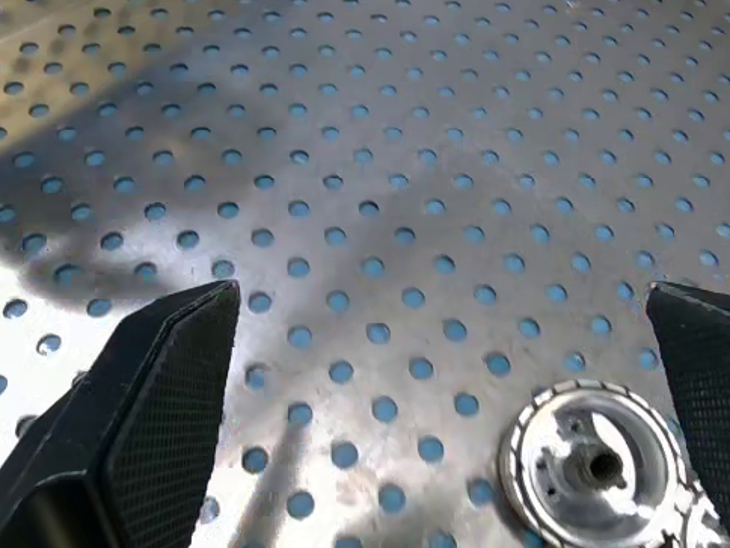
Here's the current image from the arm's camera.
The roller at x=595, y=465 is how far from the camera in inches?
Looking through the camera, the roller at x=595, y=465 is about 5.4 inches away.
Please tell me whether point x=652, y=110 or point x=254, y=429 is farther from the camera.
As for point x=652, y=110 and point x=254, y=429, the farther away is point x=652, y=110.
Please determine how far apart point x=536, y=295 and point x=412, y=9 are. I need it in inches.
A straight line from point x=536, y=295 to point x=412, y=9 would be 5.3 inches long.
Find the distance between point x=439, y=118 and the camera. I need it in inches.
Seen from the camera, point x=439, y=118 lies at a depth of 8.2 inches.
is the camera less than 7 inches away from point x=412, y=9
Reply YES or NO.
NO.
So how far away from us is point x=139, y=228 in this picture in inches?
The camera's distance to point x=139, y=228 comes out to 7.0 inches.
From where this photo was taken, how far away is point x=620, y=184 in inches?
Measured from the camera, point x=620, y=184 is 7.8 inches away.
